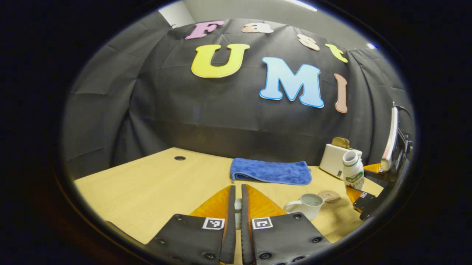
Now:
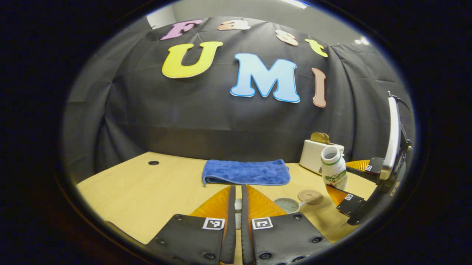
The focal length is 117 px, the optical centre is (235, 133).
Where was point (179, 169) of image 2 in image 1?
[205, 165]
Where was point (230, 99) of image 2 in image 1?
[259, 101]
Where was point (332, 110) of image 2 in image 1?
[352, 116]
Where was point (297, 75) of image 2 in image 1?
[321, 81]
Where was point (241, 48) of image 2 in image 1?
[267, 52]
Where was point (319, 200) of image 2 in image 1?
[336, 199]
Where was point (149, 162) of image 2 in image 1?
[175, 157]
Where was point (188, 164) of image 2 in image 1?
[215, 161]
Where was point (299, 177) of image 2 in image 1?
[319, 179]
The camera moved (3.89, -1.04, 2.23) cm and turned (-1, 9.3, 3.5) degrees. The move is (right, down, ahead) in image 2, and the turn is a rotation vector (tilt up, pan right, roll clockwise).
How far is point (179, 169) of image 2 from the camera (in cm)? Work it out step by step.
Match in image 1: (205, 165)
Lens distortion: too large to triangulate
Depth ≈ 39.5 cm
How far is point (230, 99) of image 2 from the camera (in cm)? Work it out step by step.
Match in image 1: (259, 101)
Lens distortion: too large to triangulate
Depth ≈ 50.2 cm
